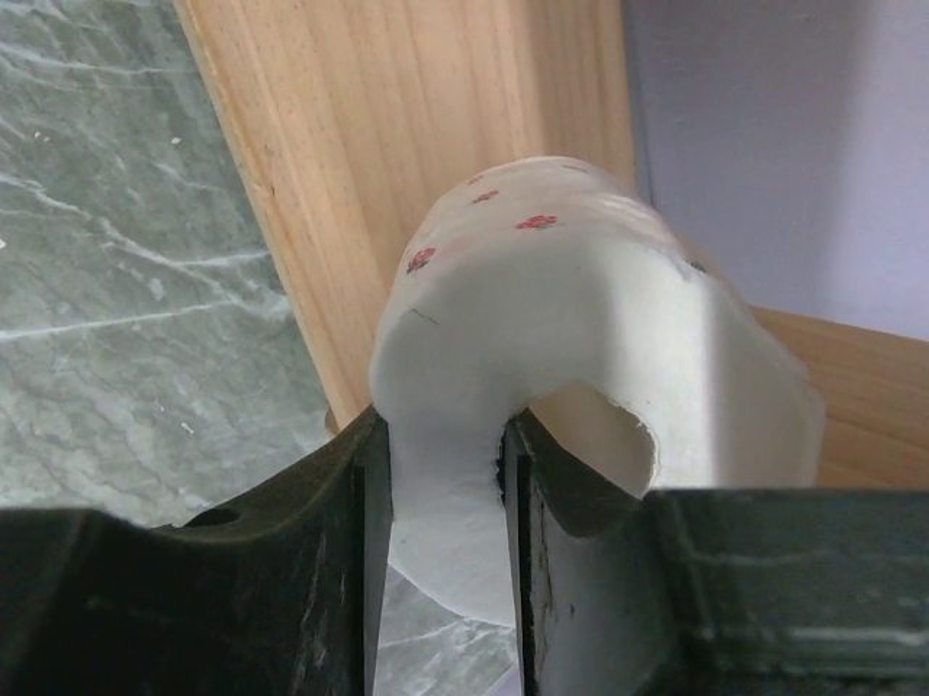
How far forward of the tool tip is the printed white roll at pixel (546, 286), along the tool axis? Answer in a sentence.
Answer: The forward distance from the fingertips along the gripper's pointing direction to the printed white roll at pixel (546, 286) is 0.6 cm.
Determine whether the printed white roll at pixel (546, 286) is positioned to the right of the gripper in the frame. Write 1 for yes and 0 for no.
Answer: 1
